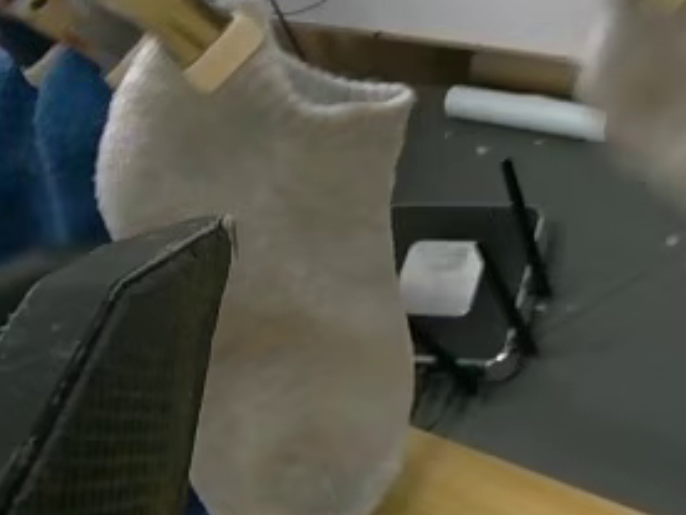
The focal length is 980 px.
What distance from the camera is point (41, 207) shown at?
0.917 feet

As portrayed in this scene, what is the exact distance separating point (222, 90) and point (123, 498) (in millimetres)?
192

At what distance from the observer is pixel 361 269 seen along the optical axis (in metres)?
0.328

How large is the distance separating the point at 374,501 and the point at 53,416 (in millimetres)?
301

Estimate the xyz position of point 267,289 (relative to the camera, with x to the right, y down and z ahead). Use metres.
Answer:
(-0.022, 0.009, 0.307)

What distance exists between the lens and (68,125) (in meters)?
0.273

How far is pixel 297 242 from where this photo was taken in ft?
1.002

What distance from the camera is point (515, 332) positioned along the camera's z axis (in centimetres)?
112.5

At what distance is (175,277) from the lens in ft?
0.304

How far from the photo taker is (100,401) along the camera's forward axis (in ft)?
0.254

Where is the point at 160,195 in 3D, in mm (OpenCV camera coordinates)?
(-47, -17, 265)

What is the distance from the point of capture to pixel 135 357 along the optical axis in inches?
3.28

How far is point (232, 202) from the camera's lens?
282 millimetres

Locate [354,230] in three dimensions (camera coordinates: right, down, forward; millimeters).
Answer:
(4, -9, 317)
